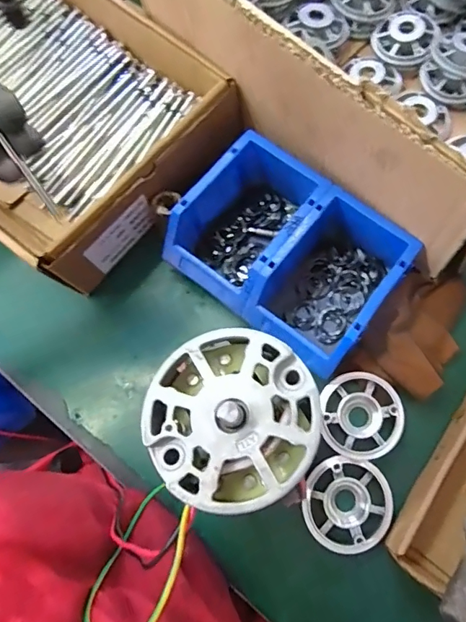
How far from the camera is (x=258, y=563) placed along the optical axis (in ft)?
1.340

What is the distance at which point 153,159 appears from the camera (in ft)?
1.451

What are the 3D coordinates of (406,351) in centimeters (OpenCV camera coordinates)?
(17.3, 3.8, 41.9)

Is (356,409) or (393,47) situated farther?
(393,47)

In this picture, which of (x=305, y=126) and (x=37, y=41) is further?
(x=37, y=41)

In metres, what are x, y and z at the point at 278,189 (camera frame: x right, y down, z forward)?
(0.059, -0.145, 0.527)

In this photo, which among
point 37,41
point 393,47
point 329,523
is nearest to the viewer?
point 329,523

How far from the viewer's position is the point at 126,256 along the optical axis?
508mm

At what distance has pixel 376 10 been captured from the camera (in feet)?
1.722

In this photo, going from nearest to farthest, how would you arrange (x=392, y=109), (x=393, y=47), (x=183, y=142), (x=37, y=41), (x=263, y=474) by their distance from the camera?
(x=263, y=474), (x=392, y=109), (x=183, y=142), (x=393, y=47), (x=37, y=41)

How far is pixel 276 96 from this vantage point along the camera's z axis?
425 mm

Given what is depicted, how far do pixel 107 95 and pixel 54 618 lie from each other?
496 mm

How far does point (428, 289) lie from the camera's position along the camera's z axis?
1.453ft

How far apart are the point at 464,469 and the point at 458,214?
0.240 metres

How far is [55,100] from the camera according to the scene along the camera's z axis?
0.551 meters

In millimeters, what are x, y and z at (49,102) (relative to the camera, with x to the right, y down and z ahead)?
(-202, -242, 554)

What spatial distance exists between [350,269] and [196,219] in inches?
6.65

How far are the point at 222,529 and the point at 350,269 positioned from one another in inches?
11.16

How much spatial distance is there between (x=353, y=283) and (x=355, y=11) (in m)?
0.343

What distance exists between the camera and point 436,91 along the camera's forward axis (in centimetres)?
49.6

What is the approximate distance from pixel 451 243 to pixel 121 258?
0.336m

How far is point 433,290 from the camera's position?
17.58 inches

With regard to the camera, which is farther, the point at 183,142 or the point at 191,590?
the point at 183,142
